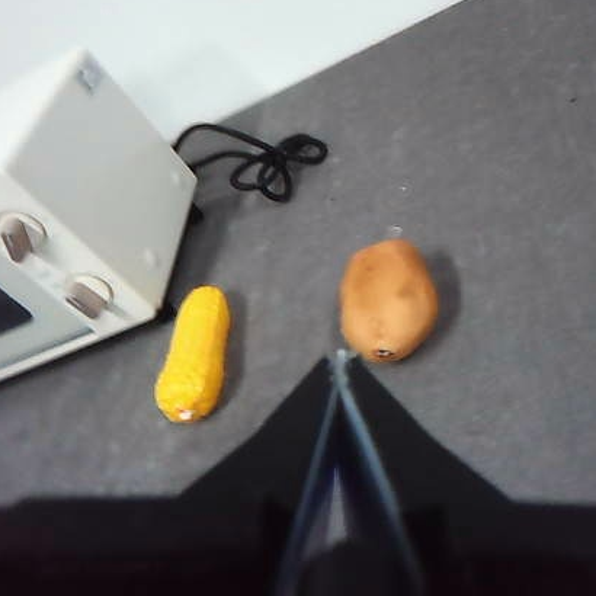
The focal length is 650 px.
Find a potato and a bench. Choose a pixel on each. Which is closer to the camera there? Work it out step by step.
Potato: pixel (388, 300), depth ≈ 40.7 cm
Bench: pixel (595, 191), depth ≈ 45.4 cm
Compare the depths: 40.7 < 45.4
Answer: potato
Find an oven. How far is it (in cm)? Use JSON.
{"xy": [28, 233], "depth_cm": 49.8}
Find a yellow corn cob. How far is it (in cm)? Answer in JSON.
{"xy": [194, 352], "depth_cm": 48.8}
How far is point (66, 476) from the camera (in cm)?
51.9
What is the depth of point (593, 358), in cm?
36.9
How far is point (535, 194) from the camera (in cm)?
48.1
